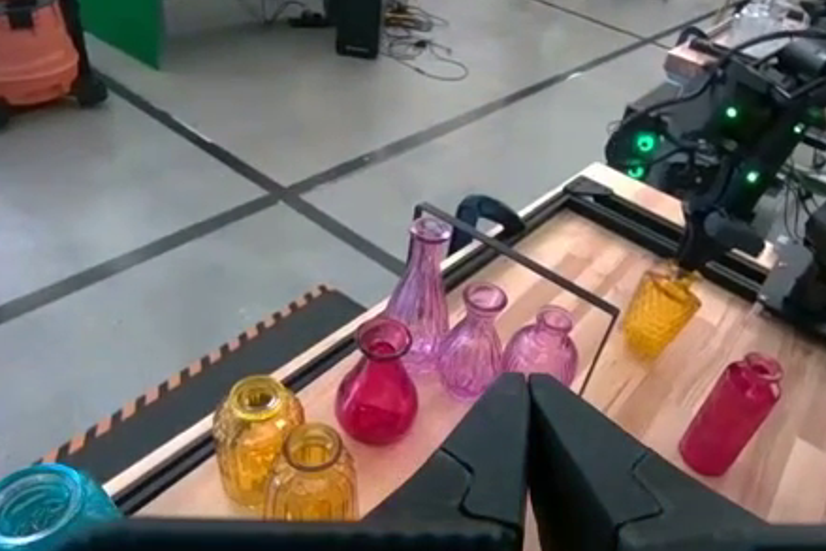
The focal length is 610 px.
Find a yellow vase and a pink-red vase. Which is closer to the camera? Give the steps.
Yellow vase: at (260, 412), depth ≈ 39.9 cm
Pink-red vase: at (746, 393), depth ≈ 52.9 cm
Compare the depths: 39.9 < 52.9
Answer: yellow vase
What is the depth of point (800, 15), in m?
1.815
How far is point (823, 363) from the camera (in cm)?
76.1
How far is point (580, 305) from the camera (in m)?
0.765
